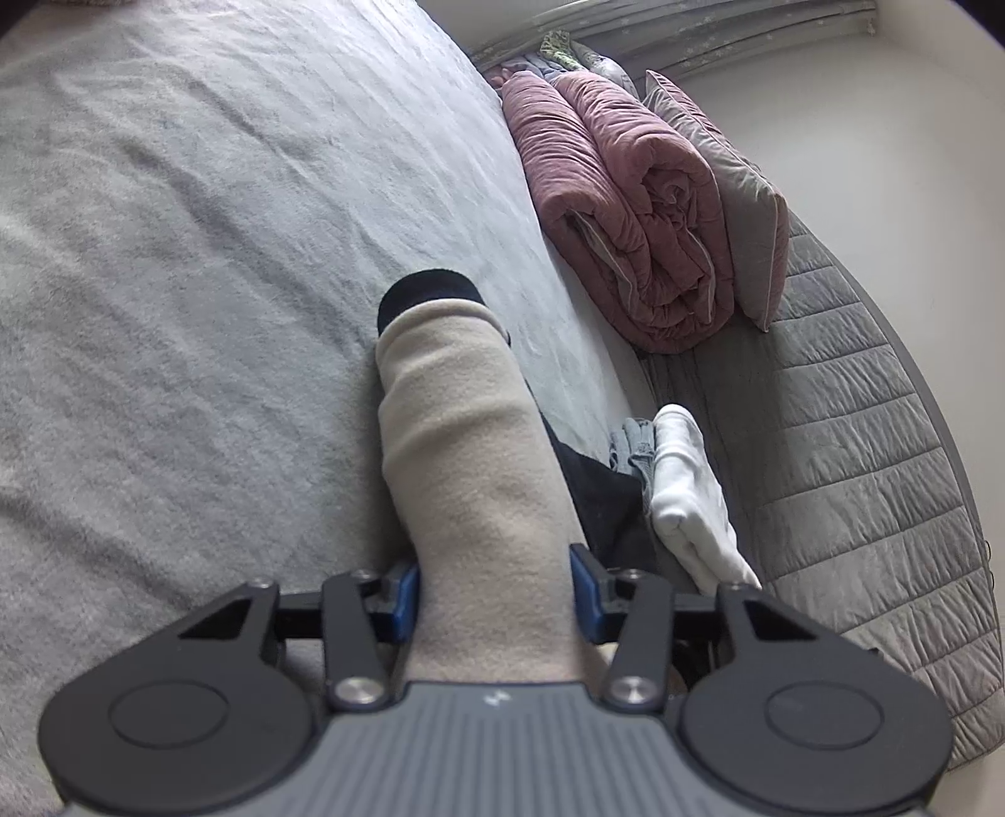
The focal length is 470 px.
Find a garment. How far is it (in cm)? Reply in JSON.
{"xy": [472, 475], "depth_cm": 13.2}
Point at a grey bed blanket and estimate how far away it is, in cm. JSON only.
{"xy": [221, 180], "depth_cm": 12.9}
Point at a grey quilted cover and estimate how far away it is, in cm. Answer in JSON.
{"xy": [832, 449], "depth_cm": 76.0}
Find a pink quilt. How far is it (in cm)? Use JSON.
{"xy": [626, 200], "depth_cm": 67.3}
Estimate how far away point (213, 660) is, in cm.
6.0
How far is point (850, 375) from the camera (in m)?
0.81
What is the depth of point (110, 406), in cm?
8.1
